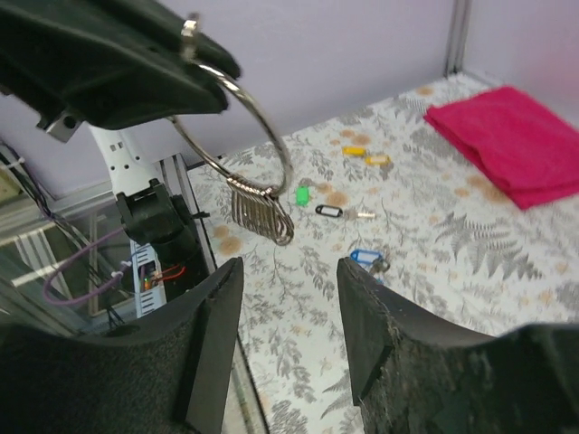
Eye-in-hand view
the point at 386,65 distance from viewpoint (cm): 85
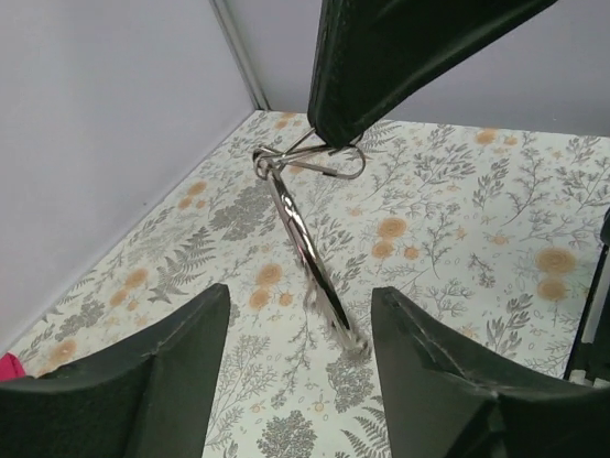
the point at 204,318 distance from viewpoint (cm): 11
